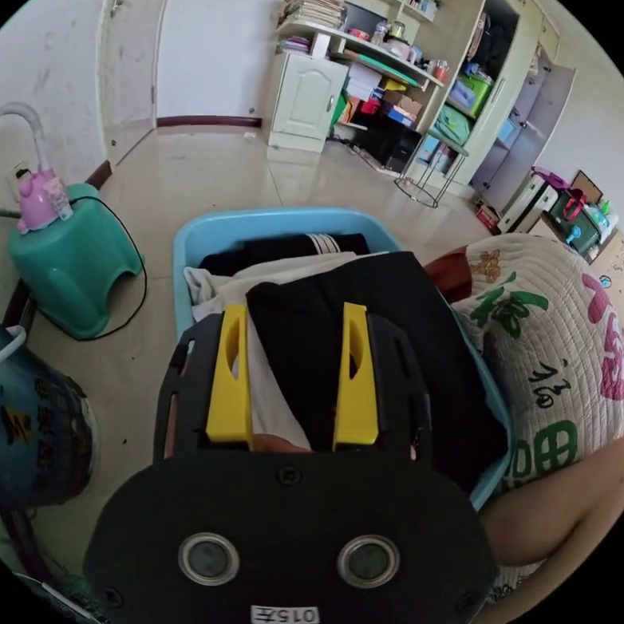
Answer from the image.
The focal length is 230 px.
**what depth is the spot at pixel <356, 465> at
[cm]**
The depth is 5.1 cm.

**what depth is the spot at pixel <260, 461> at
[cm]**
The depth is 5.0 cm.

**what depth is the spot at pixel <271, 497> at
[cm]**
The depth is 4.3 cm.

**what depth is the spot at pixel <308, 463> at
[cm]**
The depth is 5.1 cm.

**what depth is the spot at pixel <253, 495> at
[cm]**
The depth is 4.3 cm.

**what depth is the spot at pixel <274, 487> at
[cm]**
The depth is 4.5 cm.

